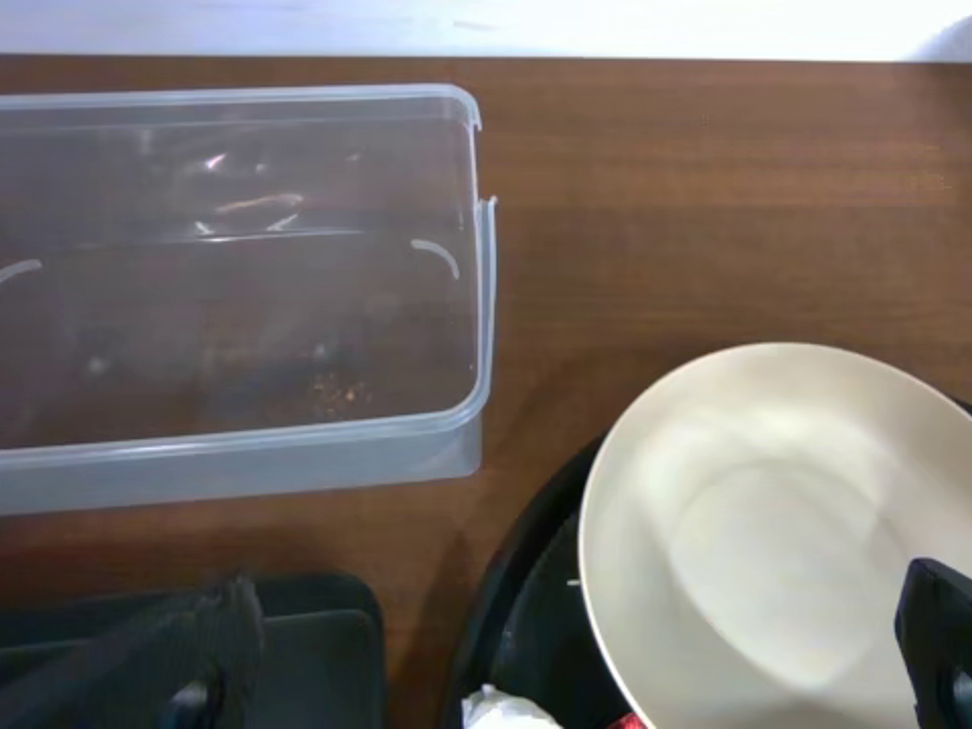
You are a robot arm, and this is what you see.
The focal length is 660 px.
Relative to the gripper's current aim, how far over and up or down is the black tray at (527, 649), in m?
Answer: left 0.026 m / down 0.173 m
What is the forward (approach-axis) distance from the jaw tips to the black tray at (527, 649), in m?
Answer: about 0.140 m
